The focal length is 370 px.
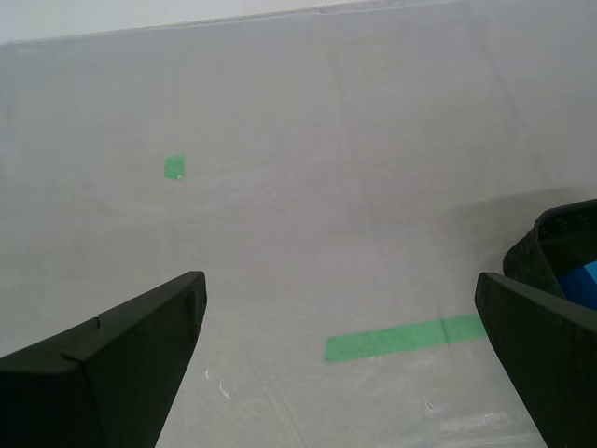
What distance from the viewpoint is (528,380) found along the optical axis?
0.084 meters

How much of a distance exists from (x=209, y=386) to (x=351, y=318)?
11.8 cm

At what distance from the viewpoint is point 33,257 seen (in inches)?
12.44

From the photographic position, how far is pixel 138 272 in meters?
0.308

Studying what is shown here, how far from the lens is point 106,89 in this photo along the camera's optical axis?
398 millimetres

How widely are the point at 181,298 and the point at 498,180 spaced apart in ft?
1.103

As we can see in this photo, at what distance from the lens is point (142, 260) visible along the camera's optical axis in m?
0.312

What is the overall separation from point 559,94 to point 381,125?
198mm

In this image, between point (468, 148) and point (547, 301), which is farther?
point (468, 148)

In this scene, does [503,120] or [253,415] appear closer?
[253,415]

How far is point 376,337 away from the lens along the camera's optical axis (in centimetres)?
28.4

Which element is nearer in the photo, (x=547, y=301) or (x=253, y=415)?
(x=547, y=301)

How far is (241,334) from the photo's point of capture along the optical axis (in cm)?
28.6

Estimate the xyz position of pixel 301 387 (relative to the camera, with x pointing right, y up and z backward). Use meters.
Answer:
(-0.003, -0.117, -0.270)

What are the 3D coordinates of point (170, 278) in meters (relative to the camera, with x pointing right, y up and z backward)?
(-0.113, -0.042, -0.305)

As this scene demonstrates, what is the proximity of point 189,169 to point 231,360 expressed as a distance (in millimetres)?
182

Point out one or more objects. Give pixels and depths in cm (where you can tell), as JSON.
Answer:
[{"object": "black basket", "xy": [550, 244], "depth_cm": 31.2}, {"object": "blue block", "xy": [586, 281]}]

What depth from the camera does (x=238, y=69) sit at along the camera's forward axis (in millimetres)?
408
